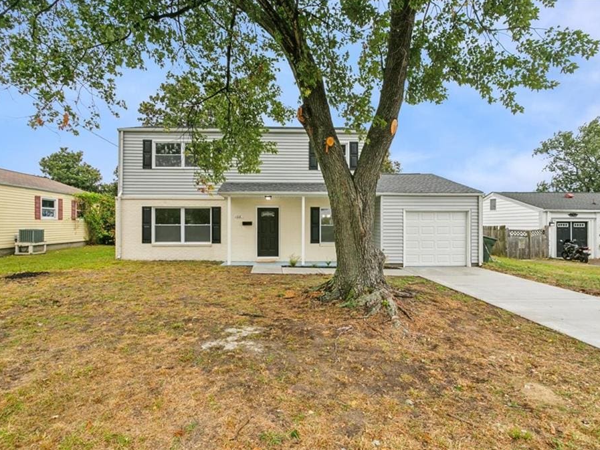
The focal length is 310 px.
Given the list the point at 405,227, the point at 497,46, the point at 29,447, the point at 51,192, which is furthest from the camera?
the point at 51,192

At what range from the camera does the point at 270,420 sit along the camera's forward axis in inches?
91.4

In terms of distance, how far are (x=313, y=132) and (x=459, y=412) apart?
14.8ft

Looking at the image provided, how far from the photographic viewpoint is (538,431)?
2.33 meters

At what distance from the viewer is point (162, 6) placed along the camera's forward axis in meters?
5.42

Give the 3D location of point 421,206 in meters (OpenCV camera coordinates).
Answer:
(4.03, -0.60, 10.65)

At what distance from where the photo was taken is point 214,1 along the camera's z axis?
241 inches

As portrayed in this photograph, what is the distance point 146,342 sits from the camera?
3.79m

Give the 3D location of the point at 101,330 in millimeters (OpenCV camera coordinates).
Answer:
(-2742, 1455, 4176)

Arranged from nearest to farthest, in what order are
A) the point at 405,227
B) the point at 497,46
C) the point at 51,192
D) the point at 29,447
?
1. the point at 29,447
2. the point at 497,46
3. the point at 405,227
4. the point at 51,192

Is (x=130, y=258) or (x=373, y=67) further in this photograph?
(x=130, y=258)

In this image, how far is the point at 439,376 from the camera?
3.13m

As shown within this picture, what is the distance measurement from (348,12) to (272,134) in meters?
6.50

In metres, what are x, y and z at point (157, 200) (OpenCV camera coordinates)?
(-5.24, -0.91, 11.22)

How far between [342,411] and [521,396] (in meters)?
1.63

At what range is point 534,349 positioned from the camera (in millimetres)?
3897

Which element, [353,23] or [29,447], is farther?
[353,23]

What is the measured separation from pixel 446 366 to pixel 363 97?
16.8ft

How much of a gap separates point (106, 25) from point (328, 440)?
6.41 metres

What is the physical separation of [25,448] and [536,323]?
6.08m

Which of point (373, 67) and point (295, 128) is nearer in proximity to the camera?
point (373, 67)

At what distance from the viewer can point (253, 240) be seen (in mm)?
11411

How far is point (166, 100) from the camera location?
7.04 meters
